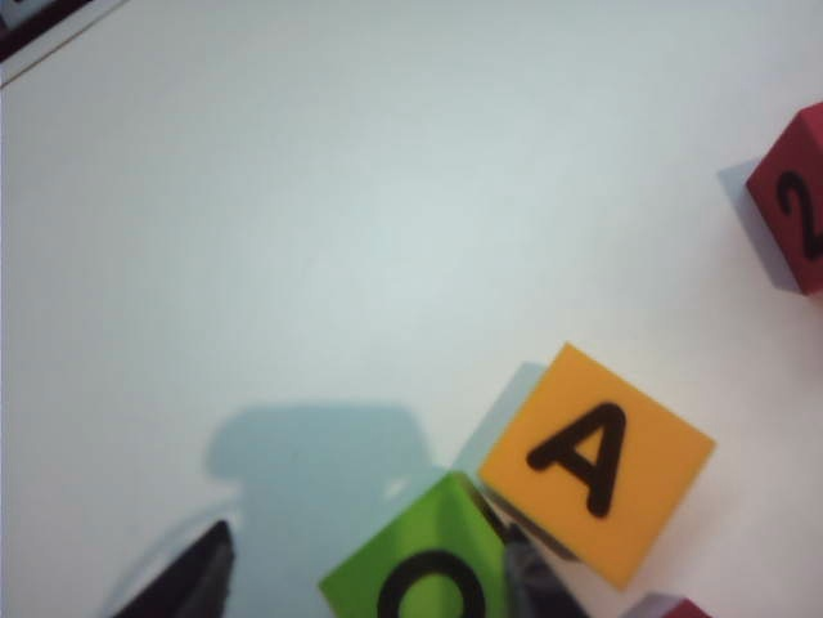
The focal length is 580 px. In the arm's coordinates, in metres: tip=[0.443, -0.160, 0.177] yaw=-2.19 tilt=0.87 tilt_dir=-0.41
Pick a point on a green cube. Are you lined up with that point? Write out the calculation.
Green cube: at (425, 572)
Going straight down, the gripper lands at: (454, 534)
Offset right in the picture ≈ -0.008 m
Offset up in the picture ≈ -0.011 m
Picture right, in the arm's axes = (cos(yaw), sin(yaw)) = (cos(-2.19), sin(-2.19)) = (-0.580, -0.814)
Picture up, in the arm's axes = (-sin(yaw), cos(yaw)) = (0.814, -0.580)
Move = offset right * picture right + offset up * picture up = -0.008 * (-0.580, -0.814) + (-0.011) * (0.814, -0.580) = (-0.004, 0.013) m
Target = tip + move = (0.443, -0.160) + (-0.004, 0.013) = (0.439, -0.147) m
Length of the move = sqrt((-0.004)^2 + 0.013^2) = 0.014 m
Lined up (within 0.02 m)? 0.014 < 0.02, so yes
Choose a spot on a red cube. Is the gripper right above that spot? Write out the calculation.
Red cube: at (796, 198)
Going straight down, the gripper lands at: (454, 534)
Offset right in the picture ≈ 0.116 m
Offset up in the picture ≈ 0.112 m
Picture right, in the arm's axes = (cos(yaw), sin(yaw)) = (cos(-2.19), sin(-2.19)) = (-0.580, -0.814)
Picture up, in the arm's axes = (-sin(yaw), cos(yaw)) = (0.814, -0.580)
Move = offset right * picture right + offset up * picture up = 0.116 * (-0.580, -0.814) + 0.112 * (0.814, -0.580) = (0.024, -0.159) m
Target = tip + move = (0.443, -0.160) + (0.024, -0.159) = (0.467, -0.319) m
Length of the move = sqrt(0.024^2 + (-0.159)^2) = 0.161 m
Lined up (within 0.02 m)? 0.161 >= 0.02, so no
